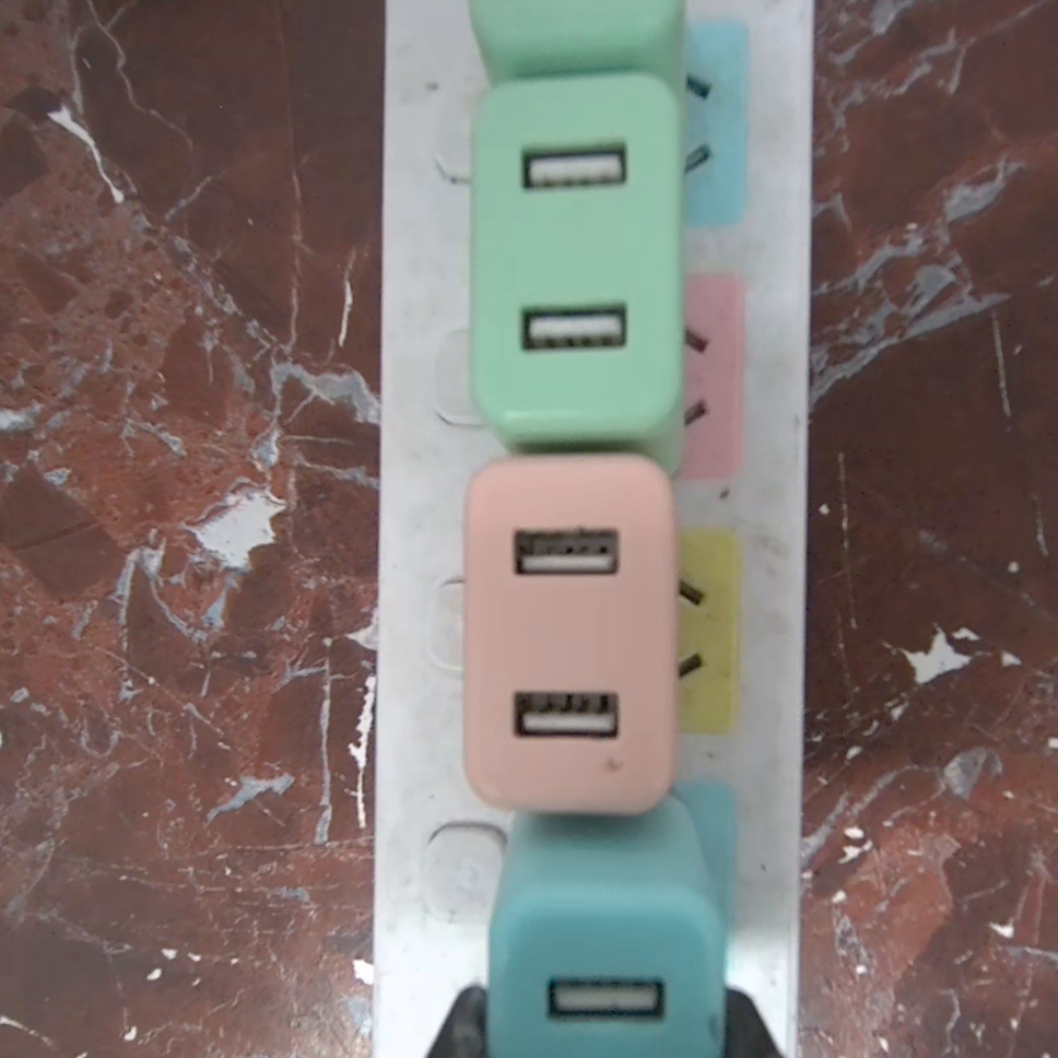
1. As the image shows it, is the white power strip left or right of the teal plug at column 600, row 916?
Left
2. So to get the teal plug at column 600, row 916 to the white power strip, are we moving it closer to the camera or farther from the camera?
Farther
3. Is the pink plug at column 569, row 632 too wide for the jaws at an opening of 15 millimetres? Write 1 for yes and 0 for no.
1
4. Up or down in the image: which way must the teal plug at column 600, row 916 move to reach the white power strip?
Up
